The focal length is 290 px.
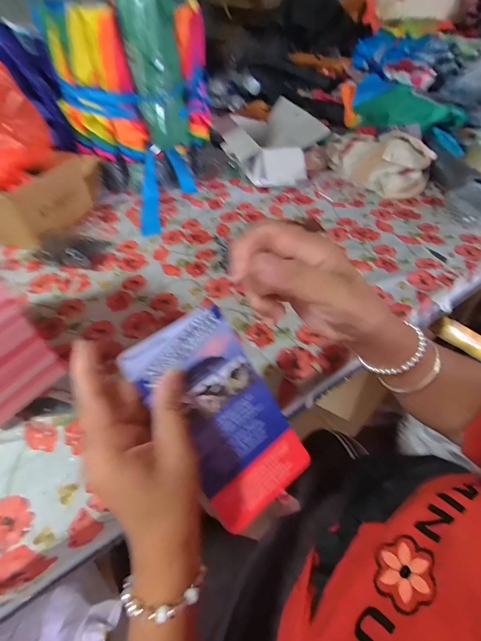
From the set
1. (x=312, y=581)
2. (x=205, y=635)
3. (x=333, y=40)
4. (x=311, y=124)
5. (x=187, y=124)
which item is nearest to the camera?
(x=312, y=581)

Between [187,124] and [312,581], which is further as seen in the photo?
[187,124]

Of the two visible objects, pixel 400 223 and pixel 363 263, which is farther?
pixel 400 223

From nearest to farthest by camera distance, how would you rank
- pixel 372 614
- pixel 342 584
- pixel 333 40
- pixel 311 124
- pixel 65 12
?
pixel 372 614
pixel 342 584
pixel 65 12
pixel 311 124
pixel 333 40

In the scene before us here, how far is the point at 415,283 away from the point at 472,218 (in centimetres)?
23.9

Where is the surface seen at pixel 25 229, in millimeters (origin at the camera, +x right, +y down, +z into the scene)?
(-365, -155, 485)

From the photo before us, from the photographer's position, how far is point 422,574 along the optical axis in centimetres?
18.2

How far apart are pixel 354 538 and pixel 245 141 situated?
71.9cm

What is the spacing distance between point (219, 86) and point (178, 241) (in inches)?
27.27

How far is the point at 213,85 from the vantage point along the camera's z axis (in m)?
0.894

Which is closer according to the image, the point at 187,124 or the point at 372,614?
the point at 372,614

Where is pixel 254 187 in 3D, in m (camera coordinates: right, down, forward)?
(0.032, -0.313, 0.670)

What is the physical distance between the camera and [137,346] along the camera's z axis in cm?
21.5

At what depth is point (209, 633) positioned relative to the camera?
11.77 inches

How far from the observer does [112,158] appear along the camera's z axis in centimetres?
61.8

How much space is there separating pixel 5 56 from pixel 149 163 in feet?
1.312

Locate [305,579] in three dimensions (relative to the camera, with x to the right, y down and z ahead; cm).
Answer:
(6.1, 24.3, 26.7)

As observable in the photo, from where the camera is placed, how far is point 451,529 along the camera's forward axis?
191 mm

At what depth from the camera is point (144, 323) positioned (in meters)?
0.399

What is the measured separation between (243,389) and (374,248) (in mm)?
403

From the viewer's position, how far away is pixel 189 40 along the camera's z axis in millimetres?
530

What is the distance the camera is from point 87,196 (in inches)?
22.86

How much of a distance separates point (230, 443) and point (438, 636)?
0.158 meters
